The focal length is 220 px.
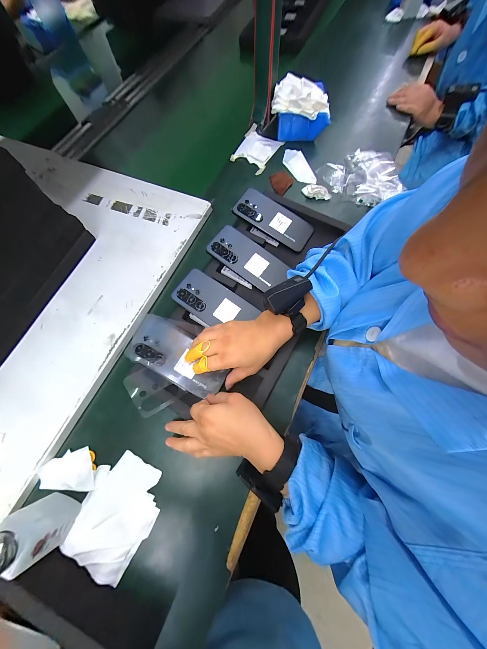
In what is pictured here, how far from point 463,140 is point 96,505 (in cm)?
127.9

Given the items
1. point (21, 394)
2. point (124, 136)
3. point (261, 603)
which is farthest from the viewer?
point (124, 136)

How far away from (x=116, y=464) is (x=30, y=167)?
0.73 m

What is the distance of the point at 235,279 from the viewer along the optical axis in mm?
448

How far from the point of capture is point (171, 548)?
1.252ft

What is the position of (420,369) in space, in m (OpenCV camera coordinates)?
(0.171, 0.043, 0.210)

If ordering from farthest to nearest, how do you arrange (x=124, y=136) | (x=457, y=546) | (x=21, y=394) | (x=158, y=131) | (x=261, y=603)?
(x=158, y=131), (x=124, y=136), (x=261, y=603), (x=21, y=394), (x=457, y=546)

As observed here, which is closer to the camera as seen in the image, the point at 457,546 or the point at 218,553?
the point at 457,546

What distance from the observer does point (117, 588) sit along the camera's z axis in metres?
0.30

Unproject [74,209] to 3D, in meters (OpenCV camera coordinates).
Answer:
(-0.408, -0.279, 0.524)

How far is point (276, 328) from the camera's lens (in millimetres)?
326

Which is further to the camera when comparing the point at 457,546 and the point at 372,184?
the point at 372,184

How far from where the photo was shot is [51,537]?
11.50 inches

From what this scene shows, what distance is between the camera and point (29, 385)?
1.275ft

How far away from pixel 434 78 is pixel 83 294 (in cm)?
125.9

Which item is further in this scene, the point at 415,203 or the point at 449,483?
the point at 415,203

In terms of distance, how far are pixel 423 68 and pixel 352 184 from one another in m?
0.64

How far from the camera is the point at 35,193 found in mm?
353

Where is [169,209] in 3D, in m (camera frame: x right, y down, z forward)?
(-0.171, -0.266, 0.500)

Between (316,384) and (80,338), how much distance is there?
455 mm

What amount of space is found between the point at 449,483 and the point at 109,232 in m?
0.64

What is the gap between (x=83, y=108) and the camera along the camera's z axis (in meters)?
1.25

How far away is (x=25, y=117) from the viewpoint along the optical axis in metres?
0.74
